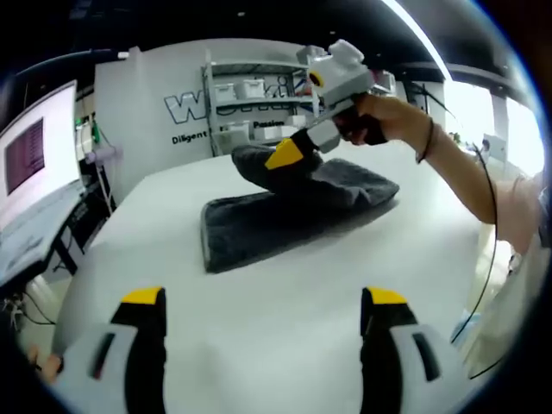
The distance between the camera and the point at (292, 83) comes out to 2.64 m.
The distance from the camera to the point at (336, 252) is 0.22 m.
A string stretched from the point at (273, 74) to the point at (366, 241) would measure 3.21 m.
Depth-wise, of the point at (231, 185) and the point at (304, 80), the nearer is the point at (231, 185).
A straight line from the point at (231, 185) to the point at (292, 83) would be 3.06 m long.
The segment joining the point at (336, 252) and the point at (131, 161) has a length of 2.69 m.
